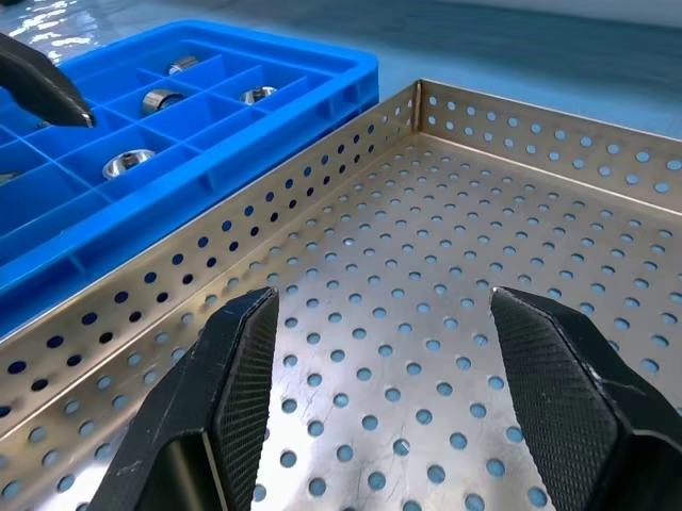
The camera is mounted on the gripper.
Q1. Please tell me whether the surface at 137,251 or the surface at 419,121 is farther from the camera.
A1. surface at 419,121

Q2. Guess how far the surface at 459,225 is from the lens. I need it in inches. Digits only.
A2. 9.5

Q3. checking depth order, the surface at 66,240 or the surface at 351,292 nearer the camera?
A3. surface at 66,240

